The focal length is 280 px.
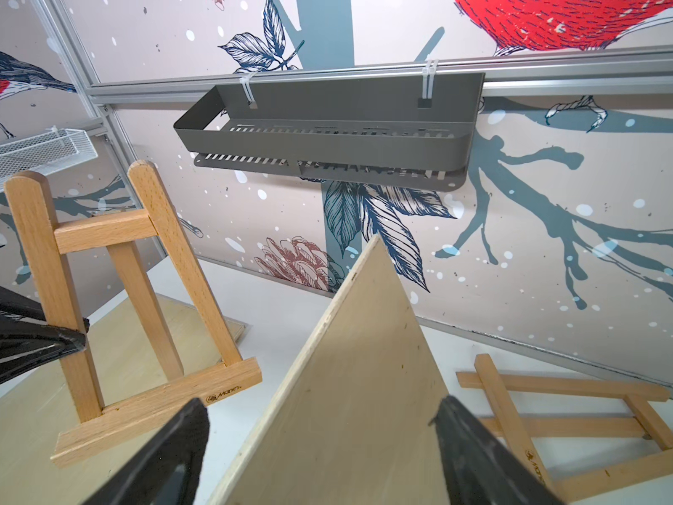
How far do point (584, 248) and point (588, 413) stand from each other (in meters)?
0.226

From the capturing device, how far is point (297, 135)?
0.321m

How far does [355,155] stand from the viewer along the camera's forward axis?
0.311 metres

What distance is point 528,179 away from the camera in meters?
0.417

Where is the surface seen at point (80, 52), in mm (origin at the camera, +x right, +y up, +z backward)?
(-557, 405, -580)

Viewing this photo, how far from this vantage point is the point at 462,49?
1.205 feet

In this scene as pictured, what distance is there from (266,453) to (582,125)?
468 mm

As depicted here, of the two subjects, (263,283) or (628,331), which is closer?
(628,331)

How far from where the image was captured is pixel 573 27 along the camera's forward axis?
320 millimetres

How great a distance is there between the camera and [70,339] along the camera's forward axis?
220 millimetres

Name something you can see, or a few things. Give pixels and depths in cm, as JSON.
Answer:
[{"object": "bared easel", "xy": [108, 232], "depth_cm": 21.4}, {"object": "board", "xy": [357, 350], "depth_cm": 20.8}]

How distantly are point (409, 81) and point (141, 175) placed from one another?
314mm

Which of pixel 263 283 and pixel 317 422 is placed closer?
pixel 317 422

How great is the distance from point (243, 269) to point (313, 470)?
68.2cm

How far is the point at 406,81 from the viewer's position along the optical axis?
13.94 inches

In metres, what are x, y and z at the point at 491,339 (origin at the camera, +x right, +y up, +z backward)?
(0.295, -0.155, -0.562)

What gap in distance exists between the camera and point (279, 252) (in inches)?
27.81

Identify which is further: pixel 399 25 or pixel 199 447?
pixel 399 25
